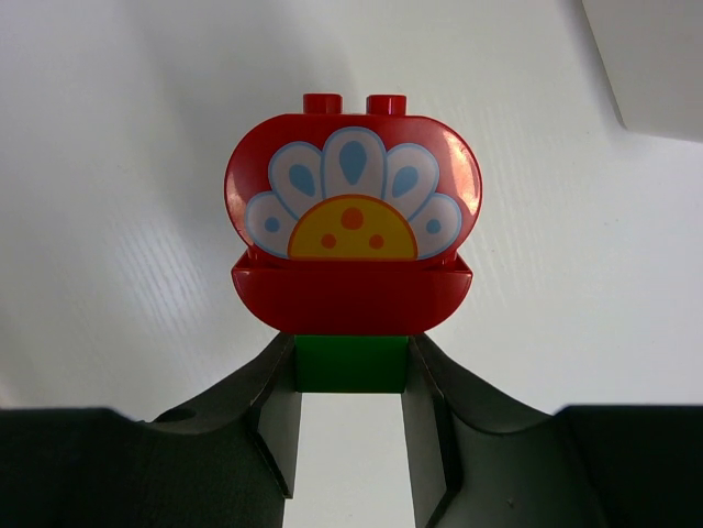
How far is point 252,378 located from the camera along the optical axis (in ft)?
0.304

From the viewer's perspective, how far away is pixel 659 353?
0.282 m

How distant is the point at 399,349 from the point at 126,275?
0.570ft

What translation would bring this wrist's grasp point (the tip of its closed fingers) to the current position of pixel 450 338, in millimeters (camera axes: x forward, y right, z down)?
(112, 58, 20)

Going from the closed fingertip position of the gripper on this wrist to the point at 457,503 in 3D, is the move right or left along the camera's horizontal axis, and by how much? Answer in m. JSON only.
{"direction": "right", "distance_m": 0.017}

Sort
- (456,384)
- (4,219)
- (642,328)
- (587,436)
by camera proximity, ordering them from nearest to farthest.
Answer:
(587,436), (456,384), (4,219), (642,328)

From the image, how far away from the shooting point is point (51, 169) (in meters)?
0.210

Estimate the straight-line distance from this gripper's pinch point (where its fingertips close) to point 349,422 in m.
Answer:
0.141

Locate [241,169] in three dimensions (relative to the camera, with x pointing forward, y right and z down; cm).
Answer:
(10.1, -2.8, -2.3)

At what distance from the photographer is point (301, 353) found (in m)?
0.120

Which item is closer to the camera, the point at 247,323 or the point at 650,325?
the point at 247,323

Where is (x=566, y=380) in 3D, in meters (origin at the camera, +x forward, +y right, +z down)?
(0.278, 0.134, 0.072)

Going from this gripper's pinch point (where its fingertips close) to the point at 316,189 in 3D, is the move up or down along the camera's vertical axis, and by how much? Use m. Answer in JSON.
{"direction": "up", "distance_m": 0.040}

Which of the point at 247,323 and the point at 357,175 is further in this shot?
the point at 247,323

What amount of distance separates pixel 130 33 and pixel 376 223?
0.175 metres

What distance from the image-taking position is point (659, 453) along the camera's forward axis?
0.031m

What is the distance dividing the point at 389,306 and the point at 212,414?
56mm

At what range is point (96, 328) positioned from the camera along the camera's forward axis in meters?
0.234

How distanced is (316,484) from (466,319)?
0.471 ft

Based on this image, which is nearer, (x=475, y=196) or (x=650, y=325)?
(x=475, y=196)

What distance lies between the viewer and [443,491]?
0.073 metres

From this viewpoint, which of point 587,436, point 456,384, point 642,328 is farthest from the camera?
point 642,328

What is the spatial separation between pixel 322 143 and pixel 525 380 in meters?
0.232

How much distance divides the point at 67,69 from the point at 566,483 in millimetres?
251

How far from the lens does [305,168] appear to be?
3.97 inches

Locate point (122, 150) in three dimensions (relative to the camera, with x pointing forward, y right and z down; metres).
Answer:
(0.212, -0.117, -0.059)

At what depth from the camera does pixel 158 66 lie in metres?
0.204
